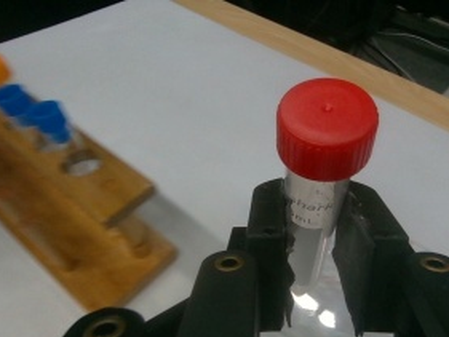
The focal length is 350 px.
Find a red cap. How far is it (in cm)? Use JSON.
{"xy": [328, 117], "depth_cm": 7.0}
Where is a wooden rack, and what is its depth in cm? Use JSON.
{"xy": [64, 211], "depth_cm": 26.4}
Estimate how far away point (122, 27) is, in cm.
48.3
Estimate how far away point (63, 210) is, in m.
0.265
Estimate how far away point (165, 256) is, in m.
0.247
